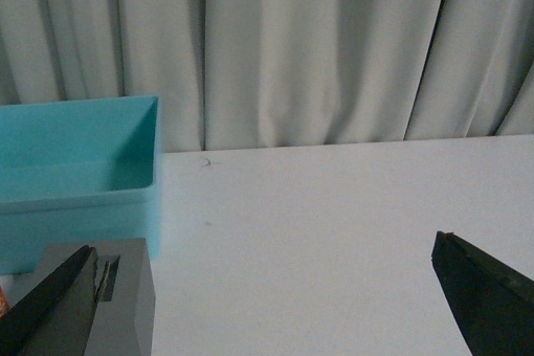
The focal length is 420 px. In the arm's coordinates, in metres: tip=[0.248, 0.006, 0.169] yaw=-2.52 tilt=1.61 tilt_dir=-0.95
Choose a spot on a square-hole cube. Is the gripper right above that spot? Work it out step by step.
Square-hole cube: pixel (105, 319)
Where the gripper would land: below the image
Gap right in the image ≈ -0.093 m
Gap up in the image ≈ 0.129 m
Image right, in the arm's axes = (cos(yaw), sin(yaw)) = (cos(-2.52), sin(-2.52)) = (-0.813, -0.582)
Image up, in the arm's axes = (-sin(yaw), cos(yaw)) = (0.582, -0.813)
Move = gap right × image right + gap up × image up = -0.093 × (-0.813, -0.582) + 0.129 × (0.582, -0.813) = (0.151, -0.051) m
New position = tip + move = (0.248, 0.006) + (0.151, -0.051) = (0.399, -0.045) m
Length of the move = √(0.151² + (-0.051)²) = 0.159 m
Lined up (within 0.02 m)? 0.159 ≥ 0.02, so no
